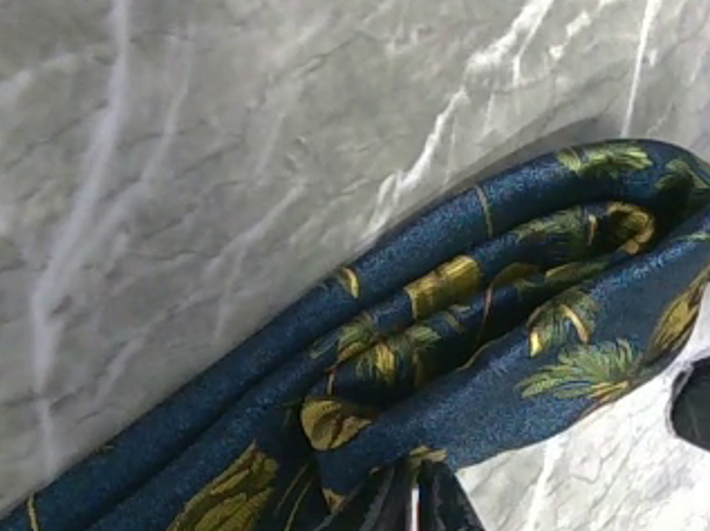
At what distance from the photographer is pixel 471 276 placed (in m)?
0.144

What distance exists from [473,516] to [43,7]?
78 millimetres

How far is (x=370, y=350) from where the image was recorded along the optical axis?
0.438 feet

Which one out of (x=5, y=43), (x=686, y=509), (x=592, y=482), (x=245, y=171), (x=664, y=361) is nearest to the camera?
(x=5, y=43)

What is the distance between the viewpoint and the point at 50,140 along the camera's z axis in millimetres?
109

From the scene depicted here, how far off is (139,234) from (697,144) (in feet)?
0.397

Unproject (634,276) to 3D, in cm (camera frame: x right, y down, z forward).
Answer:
(4.4, 0.2, 13.5)

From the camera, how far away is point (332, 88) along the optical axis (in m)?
0.129

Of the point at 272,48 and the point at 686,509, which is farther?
the point at 686,509

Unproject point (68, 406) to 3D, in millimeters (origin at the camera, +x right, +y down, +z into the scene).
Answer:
(-38, 19, 119)

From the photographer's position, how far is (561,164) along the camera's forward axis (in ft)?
0.491

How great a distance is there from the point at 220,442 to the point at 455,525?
0.038m

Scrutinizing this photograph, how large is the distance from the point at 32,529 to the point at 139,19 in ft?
0.219

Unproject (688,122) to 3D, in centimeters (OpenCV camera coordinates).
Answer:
(6.9, -3.0, 17.9)

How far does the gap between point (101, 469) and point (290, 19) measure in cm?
6.6

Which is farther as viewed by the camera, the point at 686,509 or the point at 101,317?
the point at 686,509

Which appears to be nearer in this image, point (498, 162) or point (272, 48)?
point (272, 48)

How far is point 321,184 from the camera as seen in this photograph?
13.2cm

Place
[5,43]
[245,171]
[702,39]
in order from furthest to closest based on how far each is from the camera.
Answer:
[702,39]
[245,171]
[5,43]

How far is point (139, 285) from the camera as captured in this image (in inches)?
4.72

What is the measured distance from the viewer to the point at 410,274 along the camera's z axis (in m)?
0.142

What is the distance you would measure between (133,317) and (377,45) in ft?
0.169

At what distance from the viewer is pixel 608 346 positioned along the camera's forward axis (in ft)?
0.453
